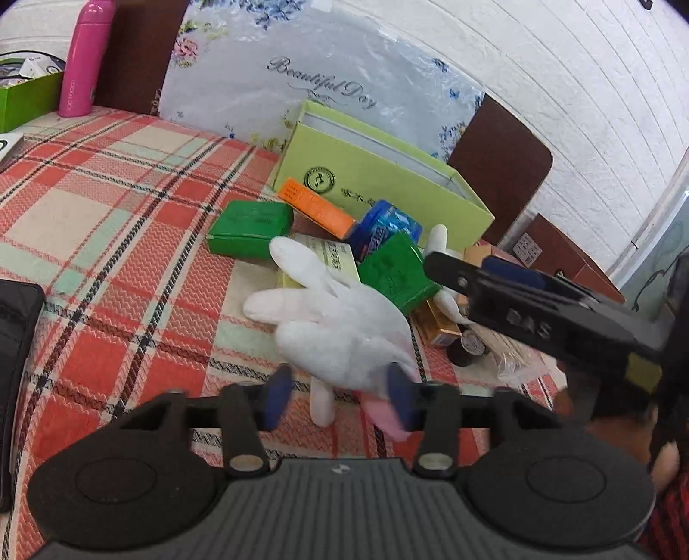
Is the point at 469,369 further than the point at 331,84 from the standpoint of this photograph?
No

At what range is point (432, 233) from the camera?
1.055 feet

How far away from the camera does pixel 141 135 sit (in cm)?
32.3

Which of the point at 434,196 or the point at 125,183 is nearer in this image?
the point at 125,183

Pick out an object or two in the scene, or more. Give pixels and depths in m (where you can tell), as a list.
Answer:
- blue pack [386,228]: 0.296 m
- orange box [317,209]: 0.246 m
- black spool [467,347]: 0.275 m
- white glove [340,328]

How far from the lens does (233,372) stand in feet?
0.592

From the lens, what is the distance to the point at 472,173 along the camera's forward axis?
1.669 ft

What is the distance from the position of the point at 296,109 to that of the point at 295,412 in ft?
1.400

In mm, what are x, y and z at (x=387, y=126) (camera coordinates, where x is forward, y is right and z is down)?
(451, 75, -259)

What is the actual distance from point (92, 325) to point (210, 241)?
11.4cm

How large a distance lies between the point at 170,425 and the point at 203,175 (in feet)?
1.012

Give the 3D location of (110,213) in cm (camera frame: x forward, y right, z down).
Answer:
(21.7, -19.7, -6.7)

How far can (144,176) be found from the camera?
27.0 cm

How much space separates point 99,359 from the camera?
139mm

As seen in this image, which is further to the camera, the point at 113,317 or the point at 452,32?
the point at 452,32

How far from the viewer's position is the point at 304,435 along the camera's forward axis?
0.558 ft

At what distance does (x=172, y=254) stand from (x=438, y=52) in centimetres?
48.3

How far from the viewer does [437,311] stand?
0.284m
